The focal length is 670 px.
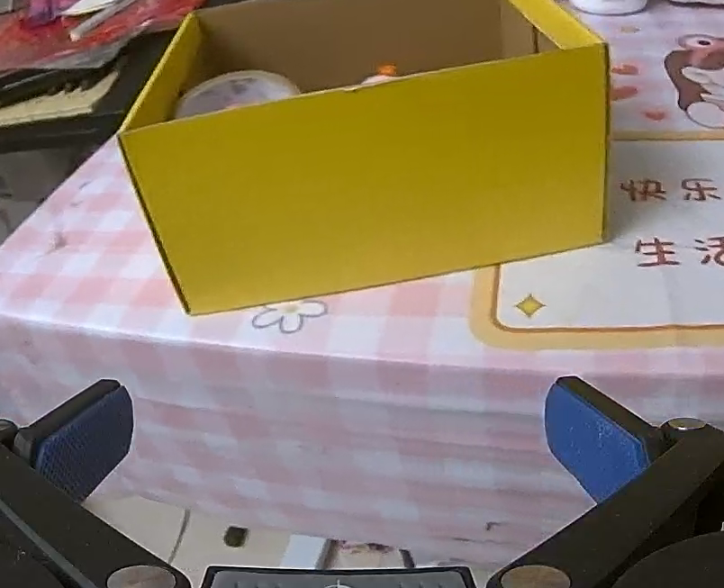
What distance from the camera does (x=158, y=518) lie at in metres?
1.131

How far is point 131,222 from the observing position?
1.513 feet

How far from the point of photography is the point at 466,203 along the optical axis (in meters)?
0.332

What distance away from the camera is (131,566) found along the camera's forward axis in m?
0.064

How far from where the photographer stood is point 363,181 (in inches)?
12.56

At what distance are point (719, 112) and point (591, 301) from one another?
24.4 centimetres

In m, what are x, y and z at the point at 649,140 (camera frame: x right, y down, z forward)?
(0.203, -0.104, 0.432)

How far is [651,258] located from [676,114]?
0.178m

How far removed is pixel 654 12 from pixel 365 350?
540 millimetres

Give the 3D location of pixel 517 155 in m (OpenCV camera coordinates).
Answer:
(0.076, -0.066, 0.316)

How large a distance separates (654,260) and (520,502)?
0.153m

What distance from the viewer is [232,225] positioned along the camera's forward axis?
33.0cm

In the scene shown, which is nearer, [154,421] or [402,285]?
[402,285]

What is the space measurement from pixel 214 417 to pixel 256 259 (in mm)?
107

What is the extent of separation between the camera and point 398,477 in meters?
0.377

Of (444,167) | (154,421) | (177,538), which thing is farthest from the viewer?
(177,538)

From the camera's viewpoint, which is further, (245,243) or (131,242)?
(131,242)

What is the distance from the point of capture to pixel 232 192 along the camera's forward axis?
0.319 m

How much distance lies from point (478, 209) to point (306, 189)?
87 mm

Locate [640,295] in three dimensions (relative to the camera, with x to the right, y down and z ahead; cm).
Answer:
(14.1, 0.3, 32.1)

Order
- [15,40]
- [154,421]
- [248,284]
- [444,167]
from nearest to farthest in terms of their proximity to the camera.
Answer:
1. [444,167]
2. [248,284]
3. [154,421]
4. [15,40]

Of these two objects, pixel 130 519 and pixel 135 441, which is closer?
pixel 135 441

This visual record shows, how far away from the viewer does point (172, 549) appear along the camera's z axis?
3.516 feet
